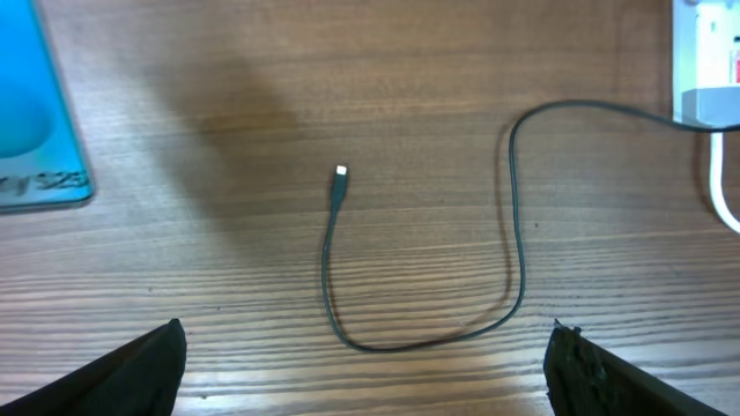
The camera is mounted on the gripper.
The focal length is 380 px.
Left or right of the claw is the phone? -> Left
From the tips of the fingers, how far forward along the approach axis is the phone? -> 99 millimetres
Vertical misalignment, gripper frame, to the phone: how much and which way? -> 11 millimetres up
